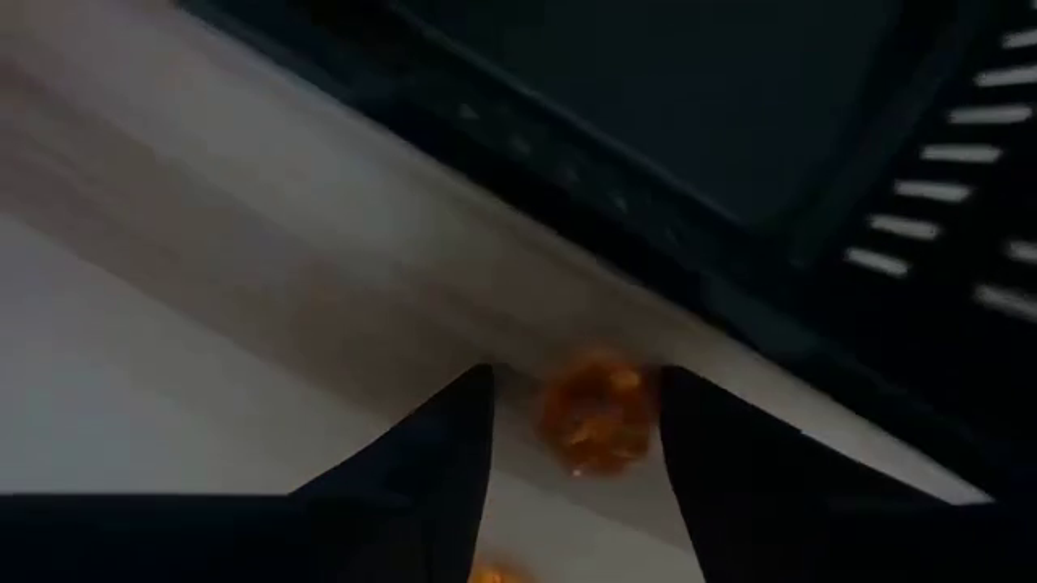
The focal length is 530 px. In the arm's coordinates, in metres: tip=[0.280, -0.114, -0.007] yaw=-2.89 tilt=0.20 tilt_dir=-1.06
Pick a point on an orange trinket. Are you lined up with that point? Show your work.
Orange trinket: at (598, 415)
Where the gripper would land: (572, 384)
Gap right in the image ≈ 0.005 m
Gap up in the image ≈ -0.005 m
Image right, in the arm's axes = (cos(yaw), sin(yaw)) = (cos(-2.89), sin(-2.89)) = (-0.969, -0.249)
Image up, in the arm's axes = (-sin(yaw), cos(yaw)) = (0.249, -0.969)
Move = gap right × image right + gap up × image up = 0.005 × (-0.969, -0.249) + (-0.005) × (0.249, -0.969) = (-0.006, 0.004) m
Target = tip + move = (0.280, -0.114) + (-0.006, 0.004) = (0.274, -0.110) m
Length of the move = √((-0.006)² + 0.004²) = 0.007 m
Lined up (within 0.02 m)? 0.007 < 0.02, so yes
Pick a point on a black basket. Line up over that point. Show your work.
Black basket: at (762, 112)
Where the gripper would land: (572, 384)
Gap right in the image ≈ 0.033 m
Gap up in the image ≈ 0.053 m
Image right, in the arm's axes = (cos(yaw), sin(yaw)) = (cos(-2.89), sin(-2.89)) = (-0.969, -0.249)
Image up, in the arm's axes = (-sin(yaw), cos(yaw)) = (0.249, -0.969)
Move = gap right × image right + gap up × image up = 0.033 × (-0.969, -0.249) + 0.053 × (0.249, -0.969) = (-0.019, -0.060) m
Target = tip + move = (0.280, -0.114) + (-0.019, -0.060) = (0.261, -0.174) m
Length of the move = √((-0.019)² + (-0.060)²) = 0.063 m
Lined up to begin with (within 0.02 m)? 0.063 ≥ 0.02, so no
